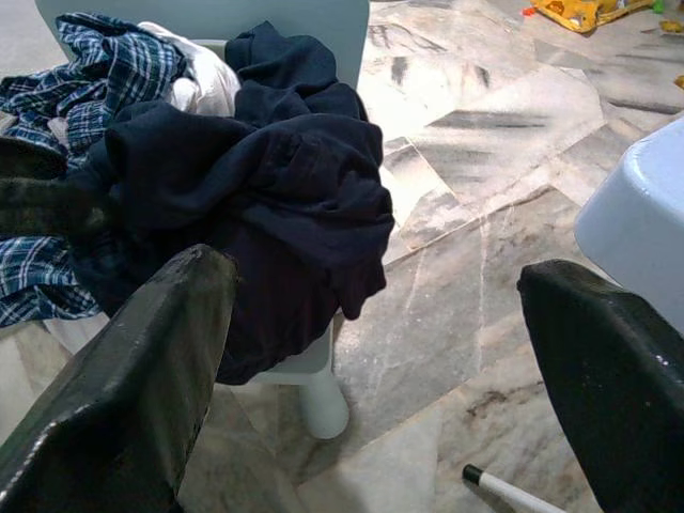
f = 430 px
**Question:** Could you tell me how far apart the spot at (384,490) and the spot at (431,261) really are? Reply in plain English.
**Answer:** Just about 48.3 cm.

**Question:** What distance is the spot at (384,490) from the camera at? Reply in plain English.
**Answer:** It's about 73.9 cm away.

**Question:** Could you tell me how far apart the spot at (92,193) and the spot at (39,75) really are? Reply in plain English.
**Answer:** Approximately 18.2 cm.

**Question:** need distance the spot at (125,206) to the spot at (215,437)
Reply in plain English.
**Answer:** Just about 64.3 cm.

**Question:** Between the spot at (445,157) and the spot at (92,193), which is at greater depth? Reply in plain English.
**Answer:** That would be the spot at (445,157).

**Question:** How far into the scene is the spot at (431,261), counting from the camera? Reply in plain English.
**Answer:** 100.2 cm.

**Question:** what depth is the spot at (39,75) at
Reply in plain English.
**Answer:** The depth is 37.6 cm.

